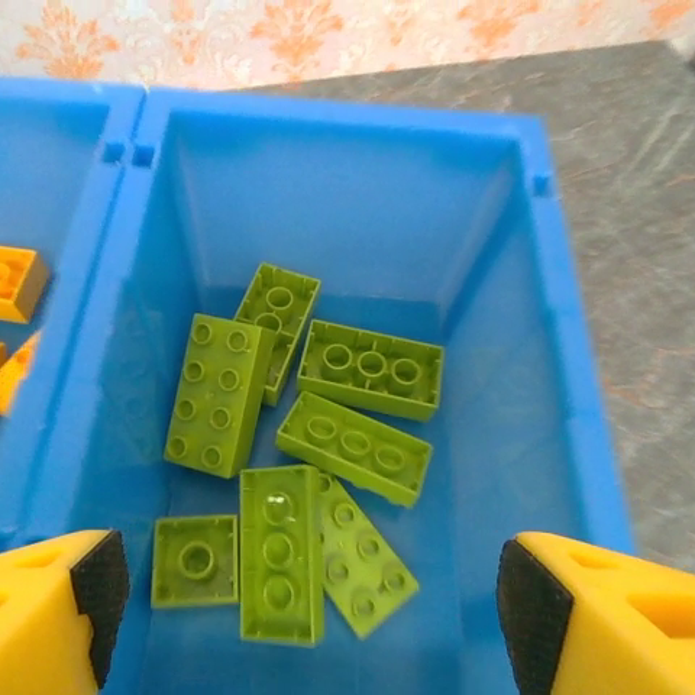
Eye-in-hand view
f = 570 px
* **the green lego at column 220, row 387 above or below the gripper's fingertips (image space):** above
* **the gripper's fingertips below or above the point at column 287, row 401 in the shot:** below
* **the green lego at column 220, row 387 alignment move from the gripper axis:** 3.8 centimetres left and 4.4 centimetres down
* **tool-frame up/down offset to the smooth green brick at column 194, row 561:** 9.8 centimetres down
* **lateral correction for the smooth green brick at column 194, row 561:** 4.6 centimetres left
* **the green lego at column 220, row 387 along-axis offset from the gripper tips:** 13.5 centimetres
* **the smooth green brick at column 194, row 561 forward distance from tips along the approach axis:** 9.3 centimetres
